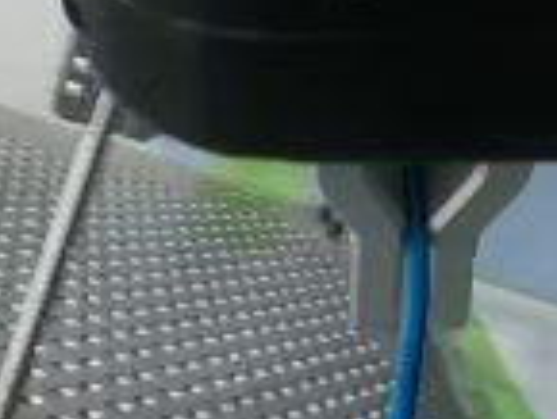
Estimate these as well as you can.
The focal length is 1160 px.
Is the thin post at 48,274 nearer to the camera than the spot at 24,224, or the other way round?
the thin post at 48,274

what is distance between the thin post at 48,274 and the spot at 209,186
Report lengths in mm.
~387 mm

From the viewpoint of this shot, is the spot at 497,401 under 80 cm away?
yes

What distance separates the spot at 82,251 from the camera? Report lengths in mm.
~532 mm

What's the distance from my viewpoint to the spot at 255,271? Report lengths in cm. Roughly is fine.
~60 cm

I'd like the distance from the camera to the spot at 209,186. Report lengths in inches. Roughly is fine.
~28 in

